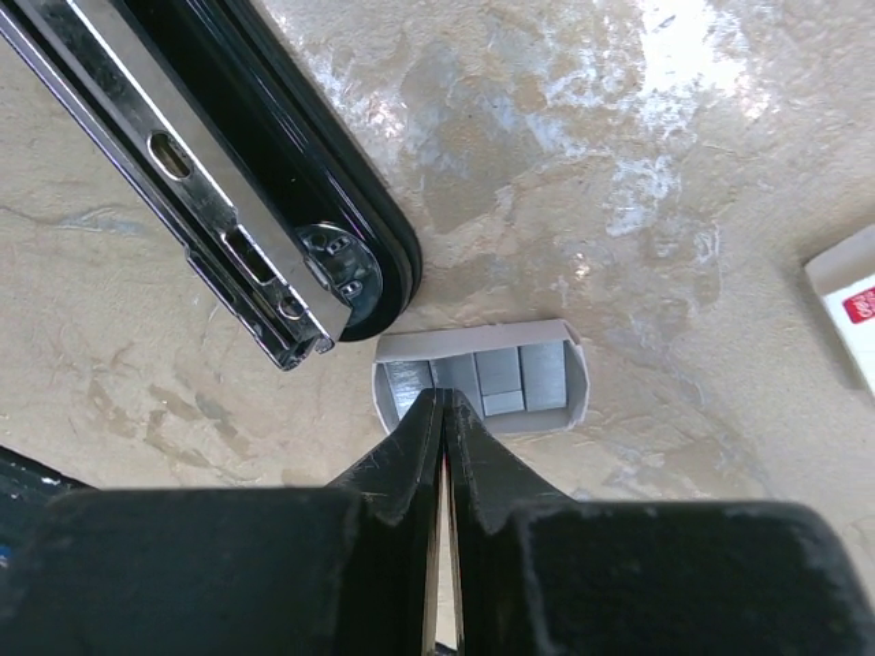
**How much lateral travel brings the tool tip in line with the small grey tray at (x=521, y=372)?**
0.9 in right

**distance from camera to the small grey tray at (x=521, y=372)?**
6.2 in

